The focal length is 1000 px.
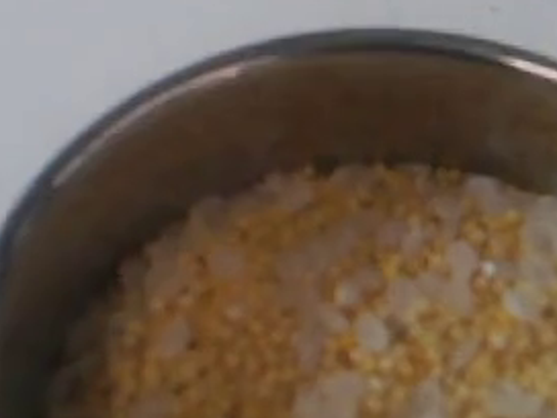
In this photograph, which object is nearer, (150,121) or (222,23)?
(150,121)

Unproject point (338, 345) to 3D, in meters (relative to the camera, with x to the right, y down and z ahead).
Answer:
(0.005, 0.012, 0.089)

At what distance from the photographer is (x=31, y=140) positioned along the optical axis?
0.618ft

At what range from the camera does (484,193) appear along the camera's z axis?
0.102m

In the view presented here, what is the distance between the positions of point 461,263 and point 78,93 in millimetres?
119

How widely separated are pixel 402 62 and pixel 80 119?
0.106 metres

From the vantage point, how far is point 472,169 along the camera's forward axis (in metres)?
0.104

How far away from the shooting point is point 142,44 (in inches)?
8.08

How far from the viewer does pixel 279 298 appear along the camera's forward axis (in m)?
0.093

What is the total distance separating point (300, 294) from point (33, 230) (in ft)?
0.084

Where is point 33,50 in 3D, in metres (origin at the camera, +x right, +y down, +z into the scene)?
(-0.050, -0.032, 0.204)

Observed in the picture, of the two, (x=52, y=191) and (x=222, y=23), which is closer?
(x=52, y=191)

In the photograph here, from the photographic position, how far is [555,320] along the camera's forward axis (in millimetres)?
90

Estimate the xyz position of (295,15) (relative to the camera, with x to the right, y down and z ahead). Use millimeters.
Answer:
(4, -41, 212)

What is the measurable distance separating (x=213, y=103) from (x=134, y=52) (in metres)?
0.114

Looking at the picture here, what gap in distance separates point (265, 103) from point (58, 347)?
0.098 ft

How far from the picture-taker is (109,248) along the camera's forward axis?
0.307 feet

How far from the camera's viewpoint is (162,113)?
3.60 inches

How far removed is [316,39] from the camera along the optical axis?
0.097 meters

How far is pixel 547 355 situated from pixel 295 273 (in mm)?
23
